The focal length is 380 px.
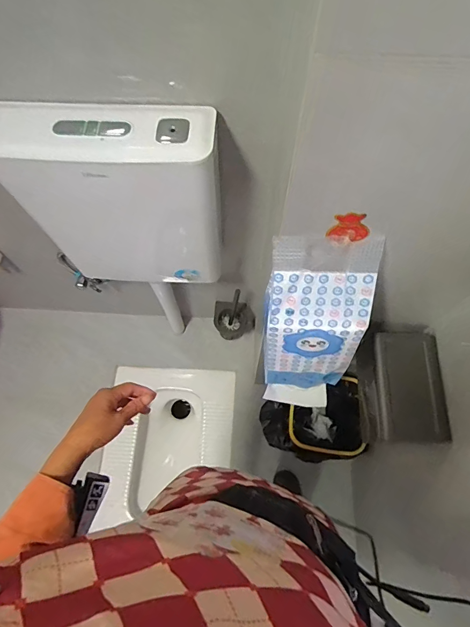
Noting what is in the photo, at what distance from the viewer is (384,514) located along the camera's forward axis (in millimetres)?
950

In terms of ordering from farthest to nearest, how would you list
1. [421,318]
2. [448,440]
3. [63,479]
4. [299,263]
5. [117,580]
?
1. [421,318]
2. [448,440]
3. [299,263]
4. [63,479]
5. [117,580]

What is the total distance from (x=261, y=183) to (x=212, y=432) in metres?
0.95

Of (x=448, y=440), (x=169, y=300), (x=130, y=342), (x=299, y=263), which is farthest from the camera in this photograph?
(x=130, y=342)

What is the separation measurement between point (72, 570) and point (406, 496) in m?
0.85

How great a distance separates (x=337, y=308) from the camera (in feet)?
1.92

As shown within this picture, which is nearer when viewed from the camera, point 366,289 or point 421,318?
point 366,289

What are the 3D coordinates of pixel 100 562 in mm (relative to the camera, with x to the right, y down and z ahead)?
(-86, 160, 245)

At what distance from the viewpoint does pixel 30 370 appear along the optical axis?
1.51 m

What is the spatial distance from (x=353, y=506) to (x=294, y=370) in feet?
2.27

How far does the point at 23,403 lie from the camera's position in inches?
58.24

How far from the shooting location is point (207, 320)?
1543 millimetres

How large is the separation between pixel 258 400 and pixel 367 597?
1.04 m

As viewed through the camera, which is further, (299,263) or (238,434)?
(238,434)

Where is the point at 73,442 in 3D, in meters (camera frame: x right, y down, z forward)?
(-0.196, 0.156, 0.462)

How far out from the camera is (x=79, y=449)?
0.46 m

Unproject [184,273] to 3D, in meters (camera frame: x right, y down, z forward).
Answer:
(-0.125, -0.100, 0.949)

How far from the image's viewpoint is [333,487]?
1278 millimetres

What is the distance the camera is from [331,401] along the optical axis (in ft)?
3.90

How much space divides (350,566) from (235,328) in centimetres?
101.6

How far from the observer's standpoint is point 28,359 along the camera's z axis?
1518 millimetres

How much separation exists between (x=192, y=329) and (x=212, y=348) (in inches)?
4.70

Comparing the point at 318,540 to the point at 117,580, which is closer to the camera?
the point at 117,580
